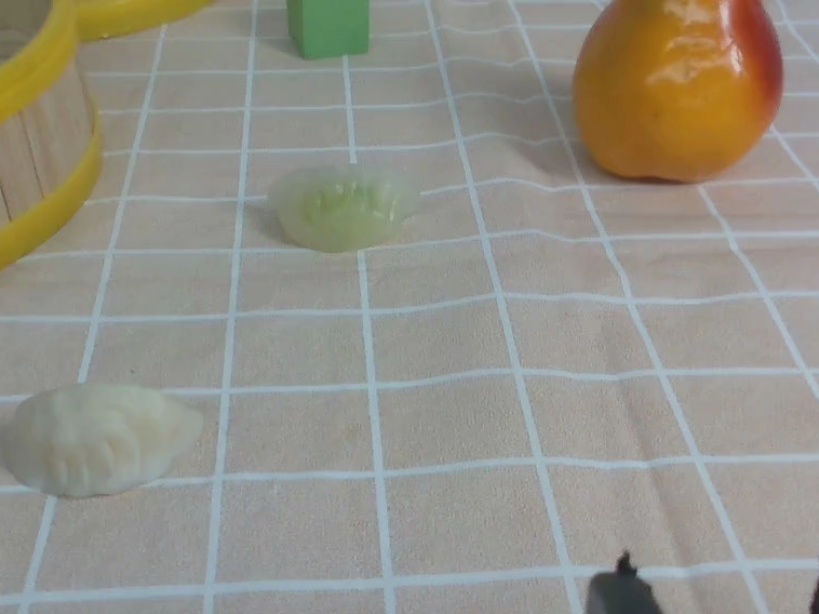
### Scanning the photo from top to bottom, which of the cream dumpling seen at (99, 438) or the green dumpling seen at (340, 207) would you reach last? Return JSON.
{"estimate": "the cream dumpling"}

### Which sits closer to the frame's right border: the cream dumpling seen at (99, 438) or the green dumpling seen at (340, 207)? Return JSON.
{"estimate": "the green dumpling"}

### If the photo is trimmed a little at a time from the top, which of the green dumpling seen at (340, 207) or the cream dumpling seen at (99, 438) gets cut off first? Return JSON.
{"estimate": "the green dumpling"}

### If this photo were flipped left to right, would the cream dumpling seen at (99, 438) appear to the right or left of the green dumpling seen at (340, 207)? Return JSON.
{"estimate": "right"}

